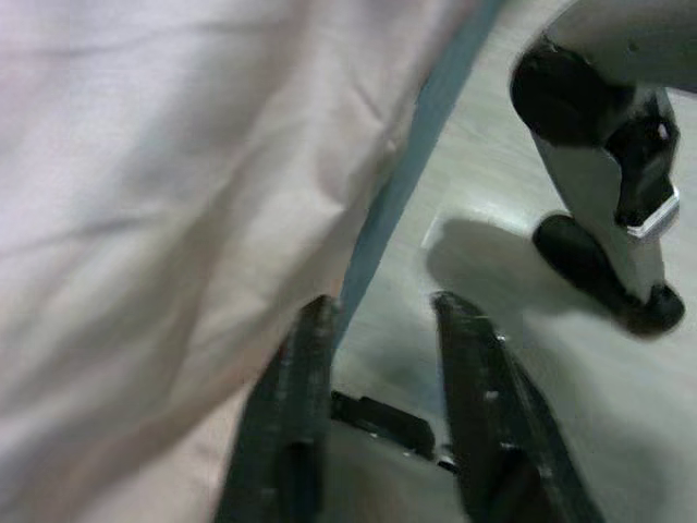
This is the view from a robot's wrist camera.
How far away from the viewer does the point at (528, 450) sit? 68 mm
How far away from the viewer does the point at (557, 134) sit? 329 mm
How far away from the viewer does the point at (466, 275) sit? 626 mm
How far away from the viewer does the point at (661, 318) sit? 550 mm
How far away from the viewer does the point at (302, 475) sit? 70 mm
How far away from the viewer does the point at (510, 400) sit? 76 mm
